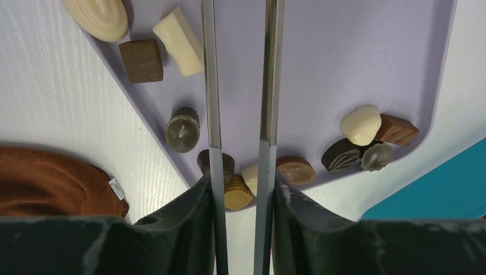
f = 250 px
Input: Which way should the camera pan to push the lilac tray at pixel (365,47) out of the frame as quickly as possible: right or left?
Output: Left.
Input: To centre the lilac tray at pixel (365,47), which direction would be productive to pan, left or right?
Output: Right.
